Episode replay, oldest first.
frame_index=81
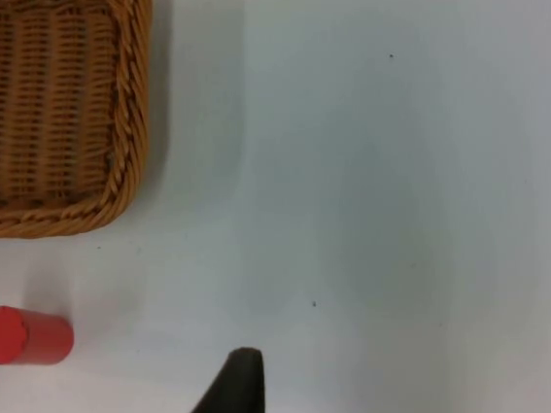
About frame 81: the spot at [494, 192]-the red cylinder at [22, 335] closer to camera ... The red cylinder at [22, 335].
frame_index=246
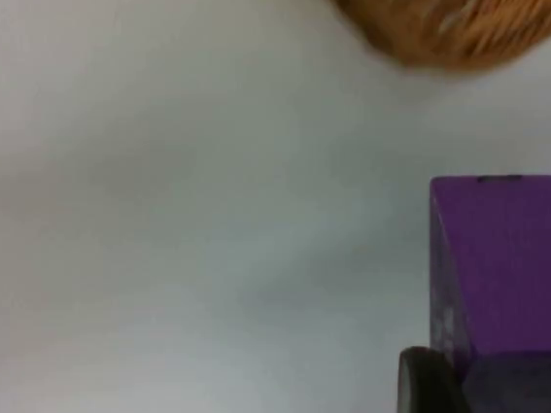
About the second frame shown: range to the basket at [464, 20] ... 394 mm.
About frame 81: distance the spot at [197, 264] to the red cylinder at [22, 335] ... 106 mm.
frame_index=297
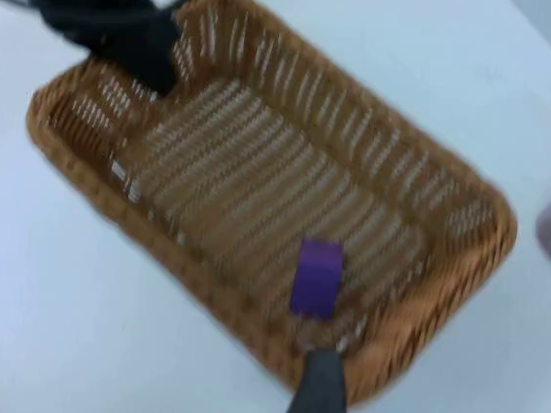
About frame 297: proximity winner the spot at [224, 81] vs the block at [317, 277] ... The block at [317, 277].
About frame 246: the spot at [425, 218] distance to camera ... 375 mm.
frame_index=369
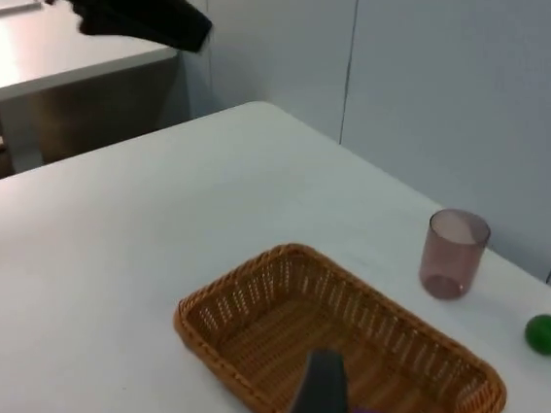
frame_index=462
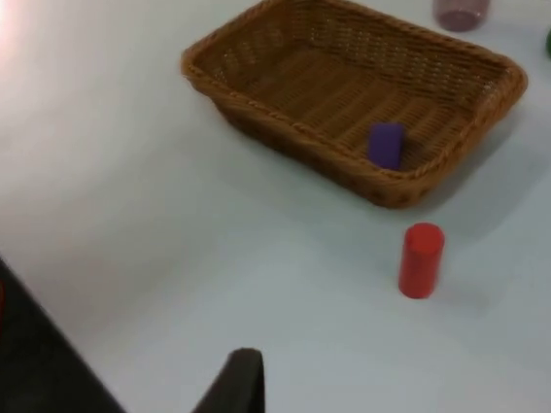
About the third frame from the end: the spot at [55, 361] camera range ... 470 mm.
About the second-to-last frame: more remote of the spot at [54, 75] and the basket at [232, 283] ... The spot at [54, 75].
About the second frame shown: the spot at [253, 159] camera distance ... 372 mm.
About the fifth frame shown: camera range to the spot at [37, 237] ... 538 mm.
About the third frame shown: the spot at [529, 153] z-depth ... 581 mm.
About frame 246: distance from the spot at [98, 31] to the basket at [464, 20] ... 235 mm.
